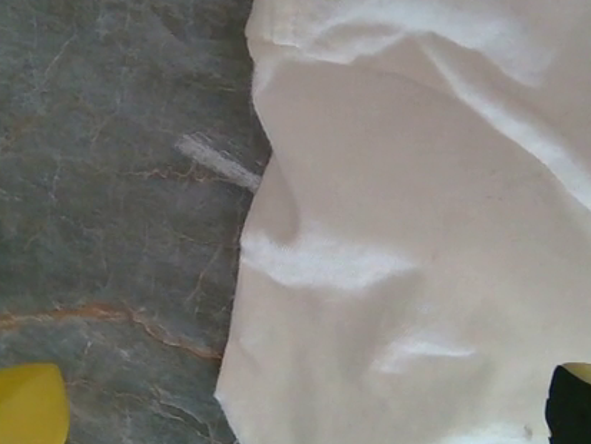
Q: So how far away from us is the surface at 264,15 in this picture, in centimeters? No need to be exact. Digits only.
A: 12
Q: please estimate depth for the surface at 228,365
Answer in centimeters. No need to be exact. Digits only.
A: 19
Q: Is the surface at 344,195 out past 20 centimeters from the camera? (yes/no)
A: no
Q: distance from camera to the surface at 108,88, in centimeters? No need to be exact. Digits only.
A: 16
